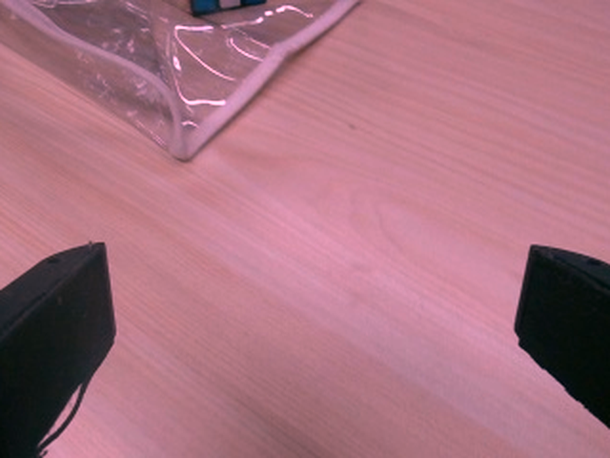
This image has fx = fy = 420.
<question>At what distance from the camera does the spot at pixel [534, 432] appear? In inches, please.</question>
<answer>6.3 inches</answer>
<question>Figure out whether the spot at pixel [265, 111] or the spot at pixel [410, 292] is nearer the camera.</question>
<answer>the spot at pixel [410, 292]</answer>
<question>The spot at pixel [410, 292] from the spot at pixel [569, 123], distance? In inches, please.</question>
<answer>6.0 inches</answer>
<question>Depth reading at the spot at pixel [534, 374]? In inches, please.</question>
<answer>6.7 inches</answer>
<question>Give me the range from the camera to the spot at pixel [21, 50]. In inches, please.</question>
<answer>10.2 inches</answer>
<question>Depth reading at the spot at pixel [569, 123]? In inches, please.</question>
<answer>9.8 inches</answer>
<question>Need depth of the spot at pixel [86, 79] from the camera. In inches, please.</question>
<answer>9.7 inches</answer>
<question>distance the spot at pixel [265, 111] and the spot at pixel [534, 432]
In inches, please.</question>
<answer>7.8 inches</answer>
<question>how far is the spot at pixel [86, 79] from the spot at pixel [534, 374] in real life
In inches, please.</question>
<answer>11.1 inches</answer>
